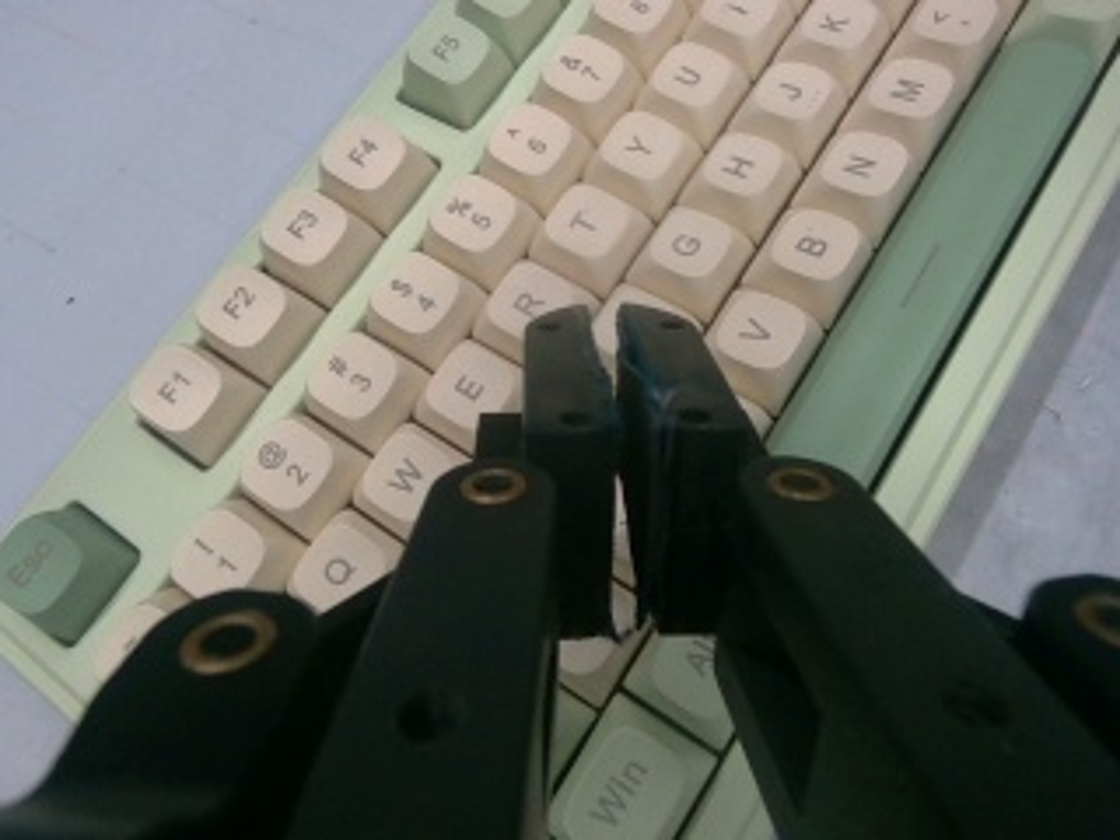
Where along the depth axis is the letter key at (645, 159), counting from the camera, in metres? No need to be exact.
0.14 m.

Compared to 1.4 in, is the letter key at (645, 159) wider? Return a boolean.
False

